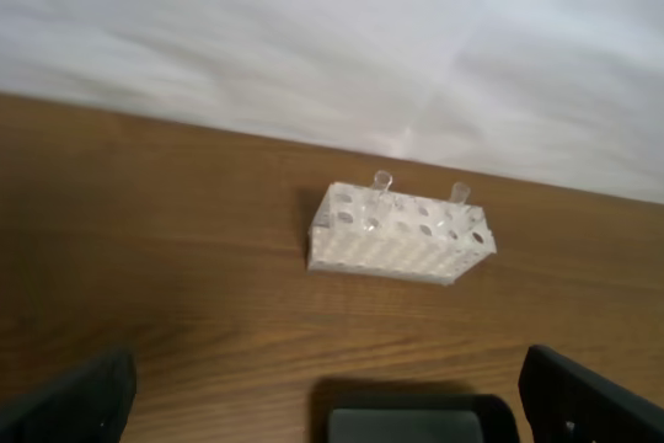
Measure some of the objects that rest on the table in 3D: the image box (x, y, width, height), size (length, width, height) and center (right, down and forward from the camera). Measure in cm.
- white test tube rack: [307, 171, 189, 114]; [18.5, 7.5, 9.0]; [6.9, 1.4, 44.5] cm

